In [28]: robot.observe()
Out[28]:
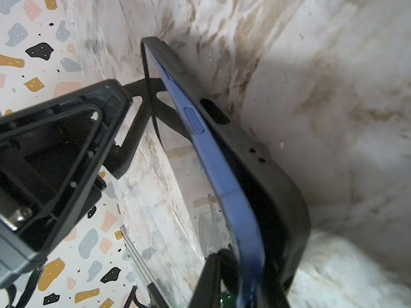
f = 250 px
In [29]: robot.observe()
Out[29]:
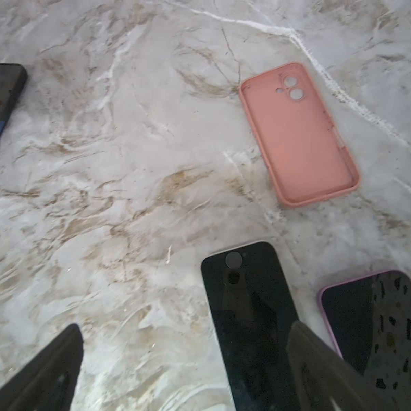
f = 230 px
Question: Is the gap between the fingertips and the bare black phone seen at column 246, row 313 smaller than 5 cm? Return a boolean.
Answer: false

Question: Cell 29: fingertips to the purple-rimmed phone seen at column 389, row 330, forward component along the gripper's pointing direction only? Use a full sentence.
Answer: The approach-axis offset between the TCP and the purple-rimmed phone seen at column 389, row 330 is 5.0 cm.

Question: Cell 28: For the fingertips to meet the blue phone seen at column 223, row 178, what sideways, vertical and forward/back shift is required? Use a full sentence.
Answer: The hand-frame displacement from the fingertips to the blue phone seen at column 223, row 178 is 0.4 cm left, 3.7 cm up and 0.2 cm forward.

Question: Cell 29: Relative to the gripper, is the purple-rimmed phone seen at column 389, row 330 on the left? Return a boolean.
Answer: false

